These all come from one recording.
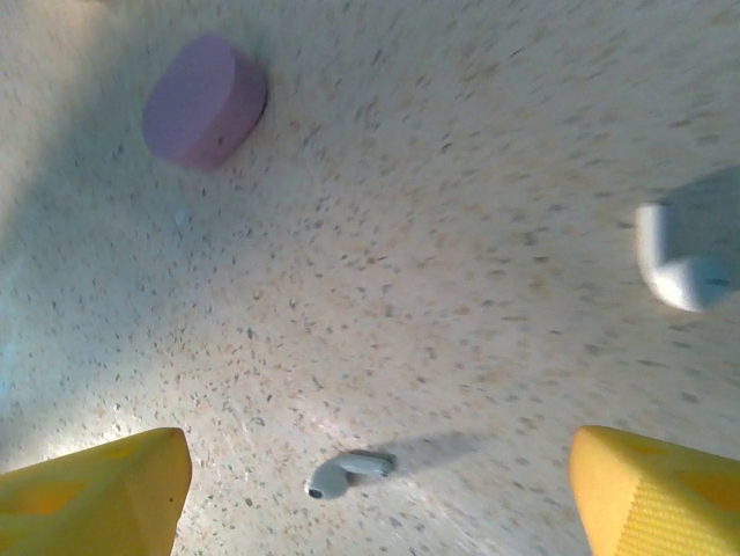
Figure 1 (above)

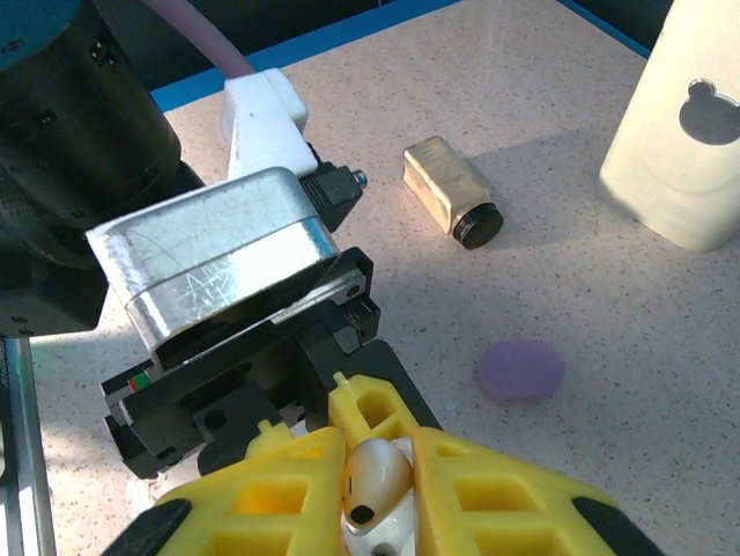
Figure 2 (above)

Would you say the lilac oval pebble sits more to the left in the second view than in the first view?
No
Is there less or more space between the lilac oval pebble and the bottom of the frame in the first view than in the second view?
More
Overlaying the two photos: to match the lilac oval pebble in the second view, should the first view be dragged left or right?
Right
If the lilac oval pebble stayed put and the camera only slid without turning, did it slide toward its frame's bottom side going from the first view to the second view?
No
